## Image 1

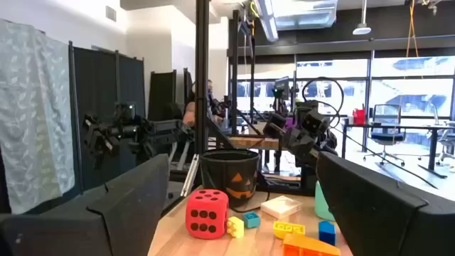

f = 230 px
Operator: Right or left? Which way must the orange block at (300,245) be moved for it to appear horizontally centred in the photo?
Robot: left
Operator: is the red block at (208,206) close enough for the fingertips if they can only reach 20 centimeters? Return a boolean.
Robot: False
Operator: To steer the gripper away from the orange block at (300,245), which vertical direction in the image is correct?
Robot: up
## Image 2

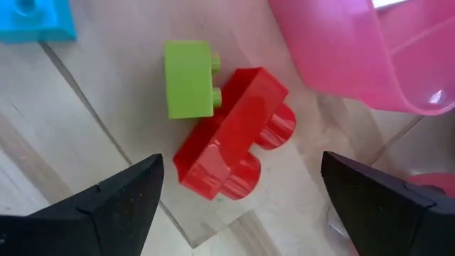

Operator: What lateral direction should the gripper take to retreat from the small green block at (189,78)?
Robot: right
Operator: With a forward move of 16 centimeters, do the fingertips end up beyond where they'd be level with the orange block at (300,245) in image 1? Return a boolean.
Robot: False
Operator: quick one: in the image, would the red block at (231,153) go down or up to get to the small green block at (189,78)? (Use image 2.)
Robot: up
